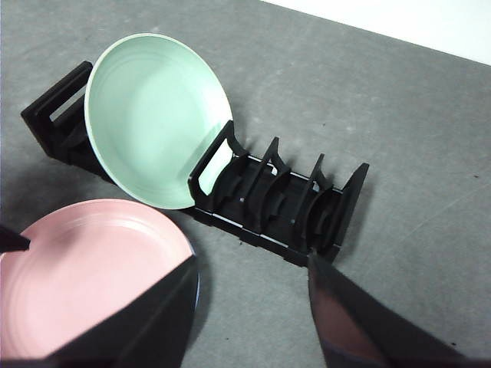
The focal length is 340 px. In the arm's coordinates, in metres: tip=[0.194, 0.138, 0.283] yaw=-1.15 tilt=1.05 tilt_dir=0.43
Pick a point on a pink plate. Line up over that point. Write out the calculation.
Pink plate: at (92, 269)
Going straight down, the gripper lands: below the image
Offset right in the image ≈ -0.180 m
Offset up in the image ≈ 0.112 m
Image right, in the arm's axes = (cos(yaw), sin(yaw)) = (cos(-1.15), sin(-1.15)) = (0.408, -0.913)
Image up, in the arm's axes = (-sin(yaw), cos(yaw)) = (0.913, 0.408)
Move = offset right * image right + offset up * image up = -0.180 * (0.408, -0.913) + 0.112 * (0.913, 0.408) = (0.029, 0.210) m
Goal = tip + move = (0.194, 0.138) + (0.029, 0.210) = (0.223, 0.348) m
Length of the move = sqrt(0.029^2 + 0.210^2) = 0.212 m
Lined up already (within 0.02 m)? 0.212 >= 0.02, so no
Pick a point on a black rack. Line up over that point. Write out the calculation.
Black rack: at (285, 207)
Going straight down, the gripper lands: below the image
Offset right in the image ≈ 0.038 m
Offset up in the image ≈ 0.199 m
Image right, in the arm's axes = (cos(yaw), sin(yaw)) = (cos(-1.15), sin(-1.15)) = (0.408, -0.913)
Image up, in the arm's axes = (-sin(yaw), cos(yaw)) = (0.913, 0.408)
Move = offset right * image right + offset up * image up = 0.038 * (0.408, -0.913) + 0.199 * (0.913, 0.408) = (0.197, 0.046) m
Goal = tip + move = (0.194, 0.138) + (0.197, 0.046) = (0.391, 0.184) m
Length of the move = sqrt(0.197^2 + 0.046^2) = 0.202 m
Lined up already (within 0.02 m)? 0.202 >= 0.02, so no
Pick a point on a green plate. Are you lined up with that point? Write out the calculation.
Green plate: at (153, 114)
Going straight down, the gripper lands: below the image
Offset right in the image ≈ -0.119 m
Offset up in the image ≈ 0.267 m
Image right, in the arm's axes = (cos(yaw), sin(yaw)) = (cos(-1.15), sin(-1.15)) = (0.408, -0.913)
Image up, in the arm's axes = (-sin(yaw), cos(yaw)) = (0.913, 0.408)
Move = offset right * image right + offset up * image up = -0.119 * (0.408, -0.913) + 0.267 * (0.913, 0.408) = (0.195, 0.218) m
Goal = tip + move = (0.194, 0.138) + (0.195, 0.218) = (0.389, 0.356) m
Length of the move = sqrt(0.195^2 + 0.218^2) = 0.292 m
Lined up (within 0.02 m)? 0.292 >= 0.02, so no
